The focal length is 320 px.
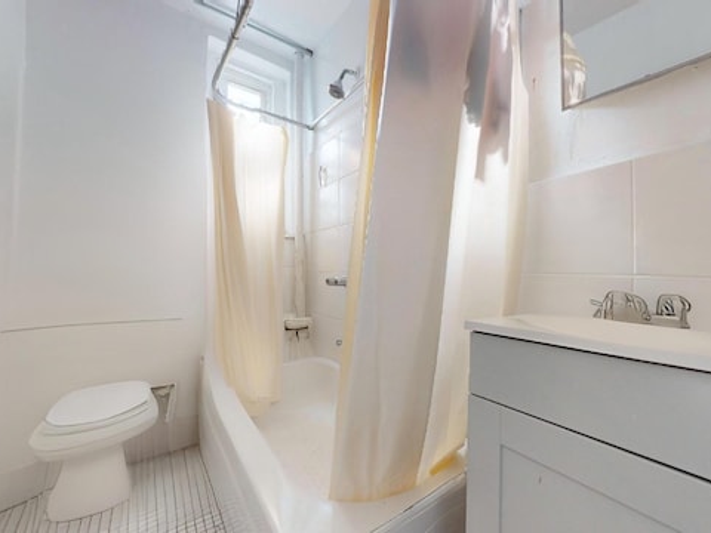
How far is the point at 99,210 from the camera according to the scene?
165cm

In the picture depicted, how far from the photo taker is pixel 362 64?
5.58ft

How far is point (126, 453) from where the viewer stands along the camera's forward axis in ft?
5.33

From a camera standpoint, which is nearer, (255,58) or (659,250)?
(659,250)

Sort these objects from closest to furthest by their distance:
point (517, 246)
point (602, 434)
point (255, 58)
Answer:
1. point (602, 434)
2. point (517, 246)
3. point (255, 58)

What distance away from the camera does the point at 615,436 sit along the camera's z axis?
0.38m

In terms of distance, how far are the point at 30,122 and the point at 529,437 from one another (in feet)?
7.06

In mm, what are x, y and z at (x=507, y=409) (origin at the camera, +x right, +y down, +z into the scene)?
(260, 241, 511)

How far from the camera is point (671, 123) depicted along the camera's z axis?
2.11 feet

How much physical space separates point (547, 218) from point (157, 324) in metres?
1.84

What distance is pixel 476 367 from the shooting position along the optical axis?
0.57 m

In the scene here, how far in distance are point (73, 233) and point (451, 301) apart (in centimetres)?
175

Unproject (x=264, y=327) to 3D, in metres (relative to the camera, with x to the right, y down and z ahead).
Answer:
(-0.44, 0.31, 1.65)

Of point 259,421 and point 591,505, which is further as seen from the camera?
point 259,421

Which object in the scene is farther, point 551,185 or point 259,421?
point 259,421

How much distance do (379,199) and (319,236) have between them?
1.47 m

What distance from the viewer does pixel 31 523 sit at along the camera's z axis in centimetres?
130

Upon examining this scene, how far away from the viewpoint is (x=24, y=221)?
1518mm

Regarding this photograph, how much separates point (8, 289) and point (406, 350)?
173 centimetres

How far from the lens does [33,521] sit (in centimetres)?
131

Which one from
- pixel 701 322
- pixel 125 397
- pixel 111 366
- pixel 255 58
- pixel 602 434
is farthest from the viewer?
pixel 255 58

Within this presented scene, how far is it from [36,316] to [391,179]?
5.67ft

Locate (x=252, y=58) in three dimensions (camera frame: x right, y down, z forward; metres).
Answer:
(-0.63, -1.32, 2.11)
